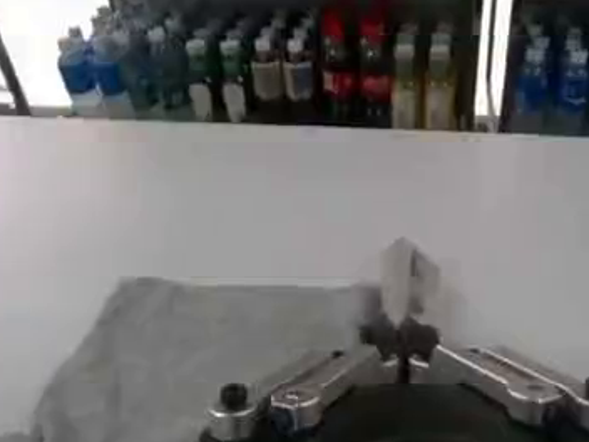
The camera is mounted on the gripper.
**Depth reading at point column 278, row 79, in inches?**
44 in

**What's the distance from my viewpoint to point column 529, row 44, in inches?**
39 in

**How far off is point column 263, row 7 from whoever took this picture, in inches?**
45 in

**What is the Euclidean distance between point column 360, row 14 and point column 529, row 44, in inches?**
13 in

